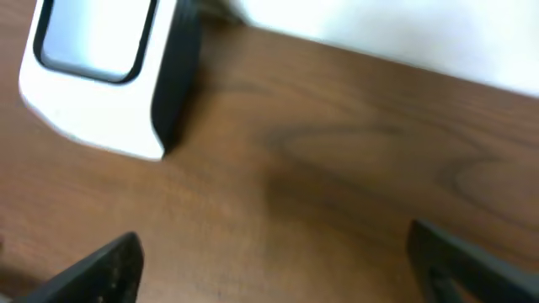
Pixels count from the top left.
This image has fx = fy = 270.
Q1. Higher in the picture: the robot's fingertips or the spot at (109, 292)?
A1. The robot's fingertips.

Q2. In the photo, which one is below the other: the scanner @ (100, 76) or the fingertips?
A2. The fingertips.

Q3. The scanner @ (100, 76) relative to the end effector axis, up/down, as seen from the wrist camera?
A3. 0.04 metres up.

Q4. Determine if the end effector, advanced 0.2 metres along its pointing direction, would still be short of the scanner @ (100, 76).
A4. No.

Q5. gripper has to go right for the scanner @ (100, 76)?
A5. No.

